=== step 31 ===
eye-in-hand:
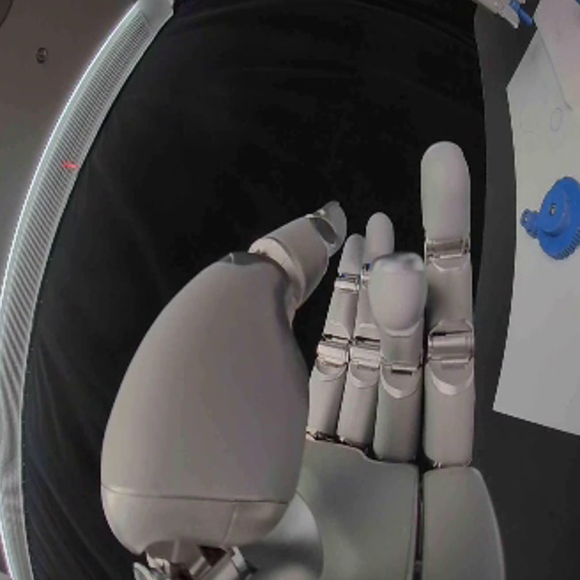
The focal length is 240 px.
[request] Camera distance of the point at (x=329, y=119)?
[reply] The distance from the camera to the point at (x=329, y=119) is 61.7 cm.
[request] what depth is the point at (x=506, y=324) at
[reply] The estimated depth of the point at (x=506, y=324) from the camera is 20.6 cm.
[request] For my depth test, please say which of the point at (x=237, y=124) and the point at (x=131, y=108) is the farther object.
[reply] Depth comparison of the point at (x=237, y=124) and the point at (x=131, y=108): the farther is the point at (x=131, y=108).
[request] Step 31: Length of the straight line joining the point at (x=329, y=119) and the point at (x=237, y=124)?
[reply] The point at (x=237, y=124) lies at a distance from the point at (x=329, y=119) of about 28.6 cm.
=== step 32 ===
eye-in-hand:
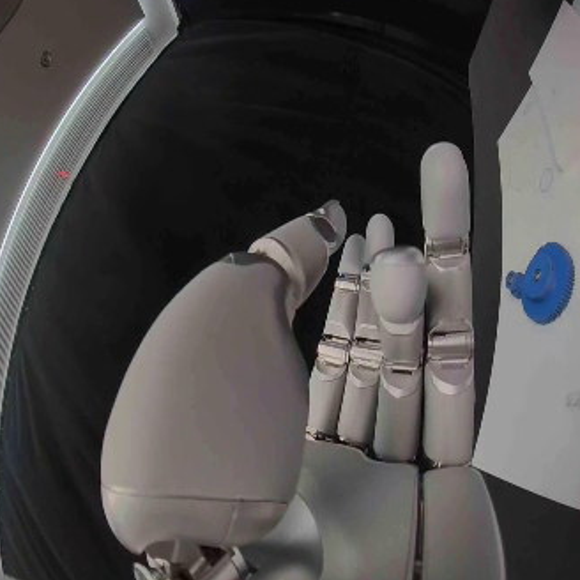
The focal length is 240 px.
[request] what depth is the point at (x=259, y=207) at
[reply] The distance from the camera to the point at (x=259, y=207) comes out to 65.1 cm.
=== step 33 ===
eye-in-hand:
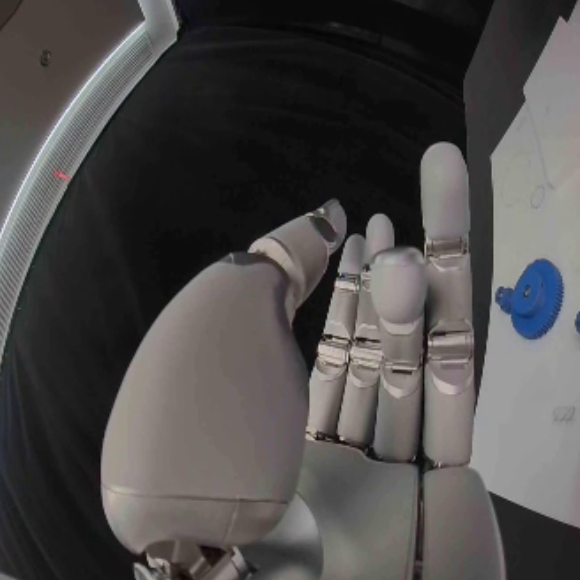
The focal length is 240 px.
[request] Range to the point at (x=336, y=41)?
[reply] In camera coordinates, the point at (x=336, y=41) has a depth of 81.9 cm.
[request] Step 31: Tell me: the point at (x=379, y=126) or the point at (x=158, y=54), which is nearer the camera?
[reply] Of the point at (x=379, y=126) and the point at (x=158, y=54), the shallower in depth is the point at (x=379, y=126).
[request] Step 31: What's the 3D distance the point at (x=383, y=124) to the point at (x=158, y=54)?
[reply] Measured point to point, the point at (x=383, y=124) and the point at (x=158, y=54) are 113.8 cm apart.
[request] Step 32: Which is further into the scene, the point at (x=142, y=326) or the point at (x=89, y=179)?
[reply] Of the point at (x=142, y=326) and the point at (x=89, y=179), the camera is farther from the point at (x=89, y=179).
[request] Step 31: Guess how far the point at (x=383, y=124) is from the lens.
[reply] Measured from the camera, the point at (x=383, y=124) is 58.0 cm away.
